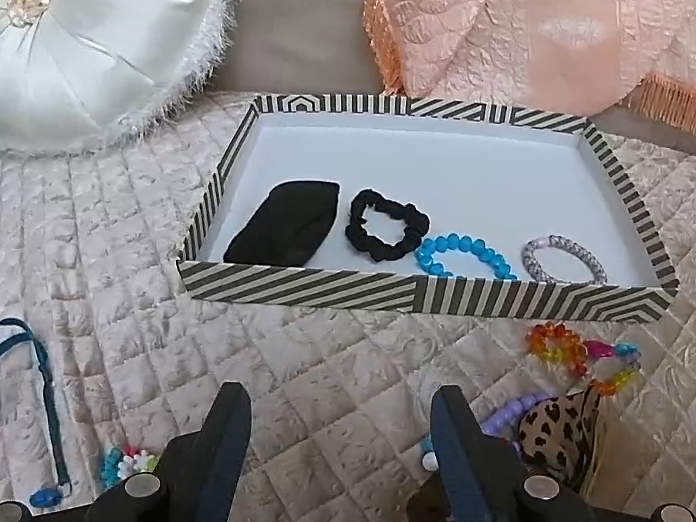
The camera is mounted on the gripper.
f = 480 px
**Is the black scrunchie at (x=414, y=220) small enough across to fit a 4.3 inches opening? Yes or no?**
yes

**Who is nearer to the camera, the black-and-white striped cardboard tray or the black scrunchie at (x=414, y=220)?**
the black-and-white striped cardboard tray

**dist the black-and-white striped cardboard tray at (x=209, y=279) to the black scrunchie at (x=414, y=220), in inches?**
5.9 inches

